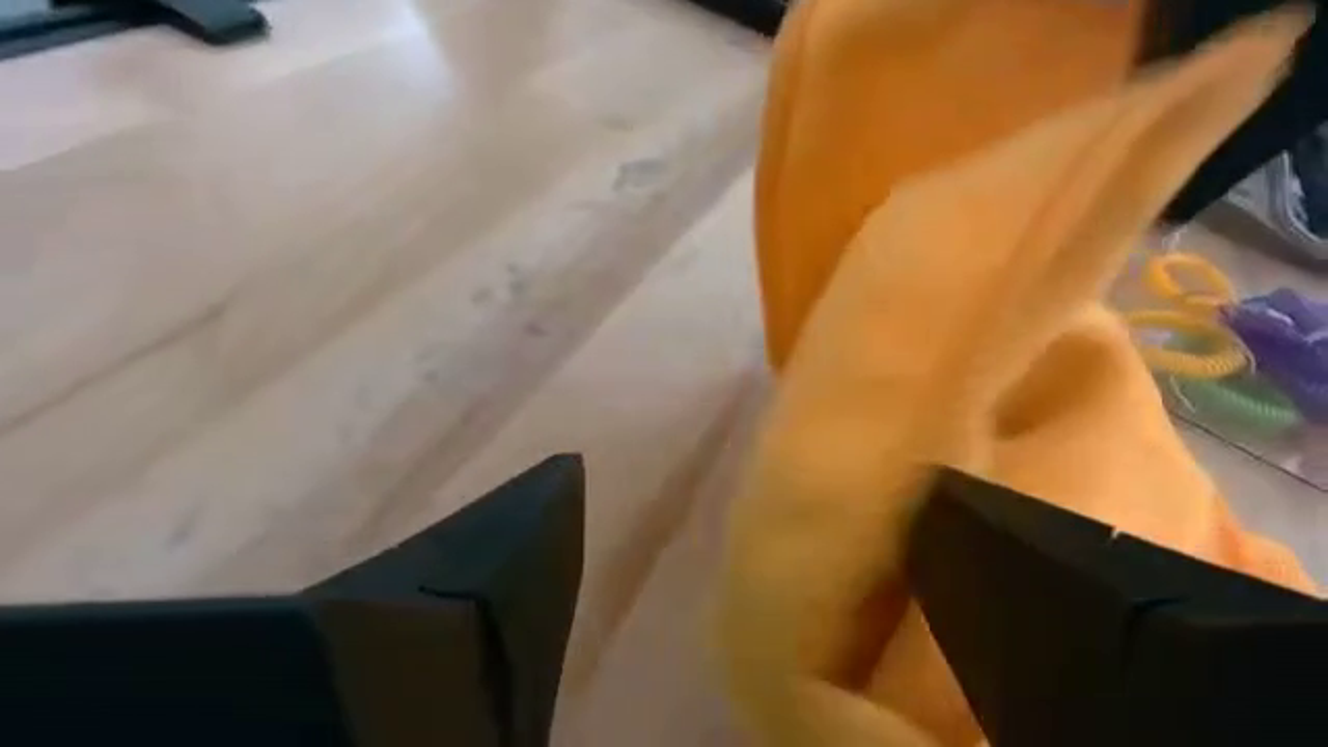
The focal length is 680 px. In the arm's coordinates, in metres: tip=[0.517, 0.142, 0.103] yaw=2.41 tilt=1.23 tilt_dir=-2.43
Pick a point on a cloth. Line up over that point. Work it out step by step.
Cloth: at (833, 499)
Spot straight below the gripper: (730, 488)
Offset right in the picture ≈ 0.008 m
Offset up in the picture ≈ -0.010 m
Picture right, in the arm's axes = (cos(yaw), sin(yaw)) = (cos(2.41), sin(2.41)) = (-0.744, 0.668)
Picture up, in the arm's axes = (-sin(yaw), cos(yaw)) = (-0.668, -0.744)
Move = offset right × picture right + offset up × picture up = 0.008 × (-0.744, 0.668) + (-0.010) × (-0.668, -0.744) = (0.001, 0.013) m
New position = tip + move = (0.517, 0.142) + (0.001, 0.013) = (0.518, 0.155) m
Length of the move = √(0.001² + 0.013²) = 0.013 m
Lined up to begin with (within 0.02 m)? 0.013 < 0.02, so yes
